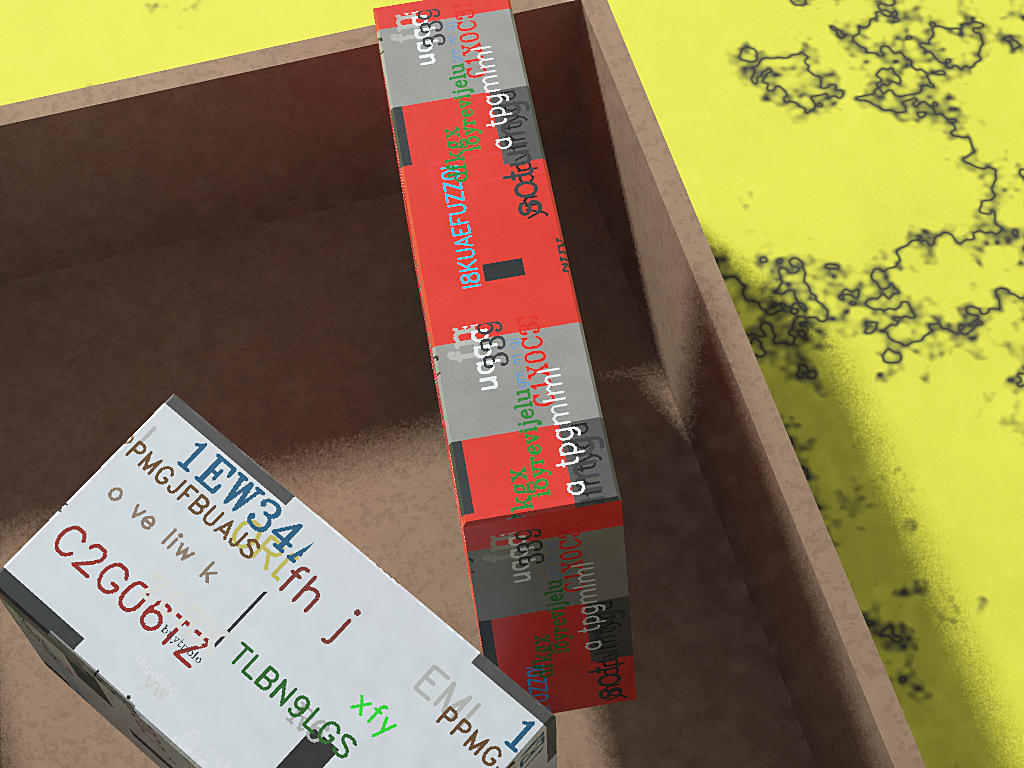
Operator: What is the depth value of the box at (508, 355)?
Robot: 64.4 centimetres
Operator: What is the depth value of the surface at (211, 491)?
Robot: 64.1 centimetres
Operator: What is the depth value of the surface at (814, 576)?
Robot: 68.2 centimetres
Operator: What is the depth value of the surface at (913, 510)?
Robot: 77.9 centimetres
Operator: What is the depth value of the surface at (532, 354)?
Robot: 64.3 centimetres
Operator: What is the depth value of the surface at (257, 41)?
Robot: 88.4 centimetres
